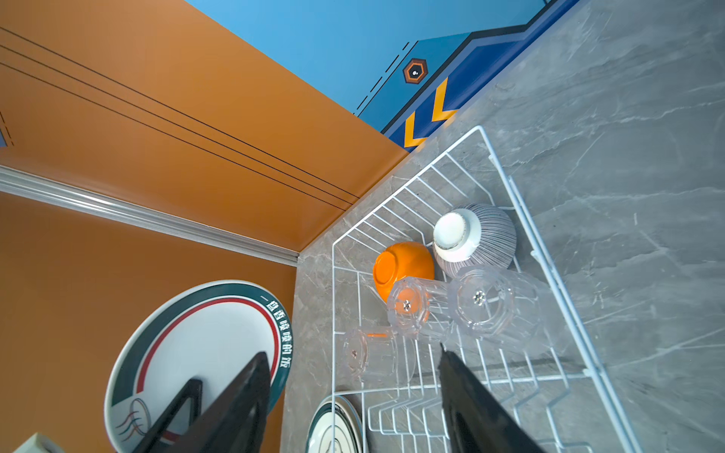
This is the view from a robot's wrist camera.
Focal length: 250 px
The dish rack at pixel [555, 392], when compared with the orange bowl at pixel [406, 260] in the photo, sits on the right.
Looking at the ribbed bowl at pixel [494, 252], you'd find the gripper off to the left in this shot.
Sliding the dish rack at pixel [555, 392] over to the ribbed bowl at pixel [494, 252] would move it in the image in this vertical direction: up.
